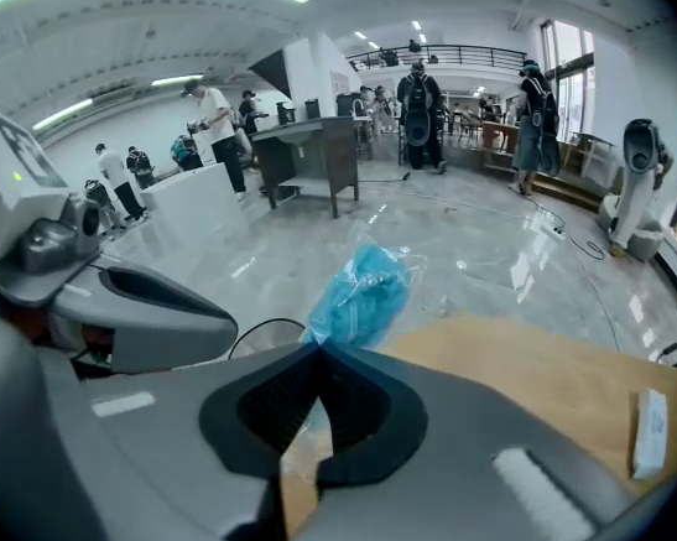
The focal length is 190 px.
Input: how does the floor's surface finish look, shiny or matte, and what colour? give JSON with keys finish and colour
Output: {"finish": "shiny", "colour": "grey"}
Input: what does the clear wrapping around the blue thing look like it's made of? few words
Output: Thin transparent plastic
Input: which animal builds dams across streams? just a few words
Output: The beaver
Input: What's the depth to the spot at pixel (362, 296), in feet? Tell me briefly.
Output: Depth: 0.4ft.
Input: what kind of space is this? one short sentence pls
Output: It's a large, bright indoor hall with people working around desks and a railed upper level at the back.
